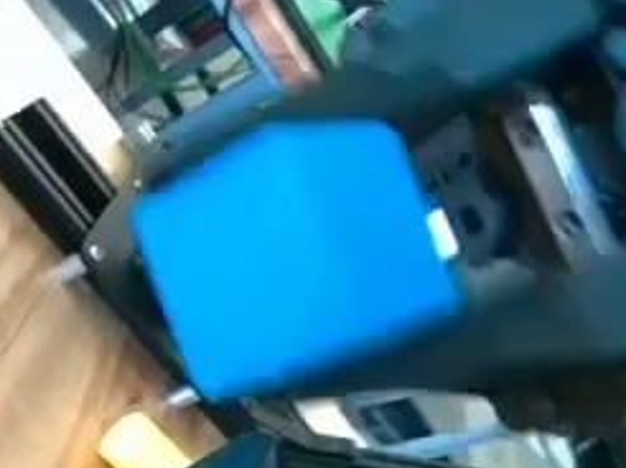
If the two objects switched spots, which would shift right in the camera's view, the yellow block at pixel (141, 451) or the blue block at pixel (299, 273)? the yellow block
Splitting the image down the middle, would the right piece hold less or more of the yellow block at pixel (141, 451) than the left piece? less
